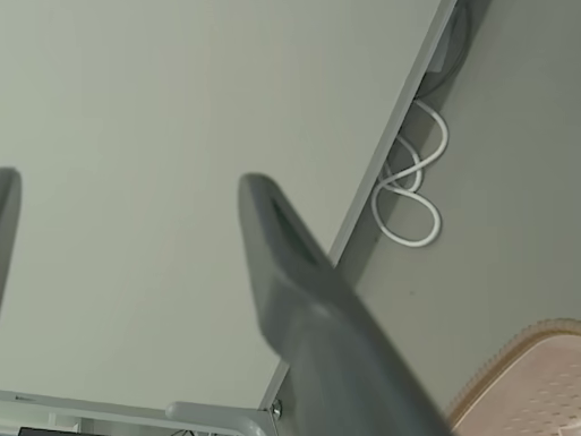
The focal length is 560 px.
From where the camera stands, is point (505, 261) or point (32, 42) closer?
point (32, 42)

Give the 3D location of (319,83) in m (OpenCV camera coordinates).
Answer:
(0.037, -0.176, 0.747)

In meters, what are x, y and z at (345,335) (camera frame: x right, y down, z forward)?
(0.006, 0.015, 0.077)

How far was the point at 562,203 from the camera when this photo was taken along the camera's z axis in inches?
26.07

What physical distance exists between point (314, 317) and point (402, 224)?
82.7cm

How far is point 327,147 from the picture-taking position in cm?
80.7

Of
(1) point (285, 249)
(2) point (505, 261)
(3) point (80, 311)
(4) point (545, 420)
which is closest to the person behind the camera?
(1) point (285, 249)

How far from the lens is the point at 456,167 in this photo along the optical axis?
808mm

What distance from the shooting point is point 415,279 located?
0.858 metres

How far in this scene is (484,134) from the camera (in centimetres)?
77.1

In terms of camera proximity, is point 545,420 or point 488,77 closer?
point 545,420

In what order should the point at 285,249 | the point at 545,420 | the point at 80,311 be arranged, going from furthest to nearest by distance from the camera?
1. the point at 80,311
2. the point at 545,420
3. the point at 285,249

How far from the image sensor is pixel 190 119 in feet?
2.361

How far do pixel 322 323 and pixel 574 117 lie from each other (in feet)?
2.150

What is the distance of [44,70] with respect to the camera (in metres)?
0.622

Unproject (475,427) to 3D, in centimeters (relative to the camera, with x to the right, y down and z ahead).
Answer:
(15.1, 17.7, 54.6)

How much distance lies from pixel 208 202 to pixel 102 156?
0.557ft

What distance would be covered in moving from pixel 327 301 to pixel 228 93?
66.4 centimetres

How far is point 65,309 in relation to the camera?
2.730ft

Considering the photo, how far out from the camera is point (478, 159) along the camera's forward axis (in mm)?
773

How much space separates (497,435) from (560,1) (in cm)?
46.2

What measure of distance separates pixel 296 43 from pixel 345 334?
67.2cm

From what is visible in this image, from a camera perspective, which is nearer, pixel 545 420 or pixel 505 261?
pixel 545 420
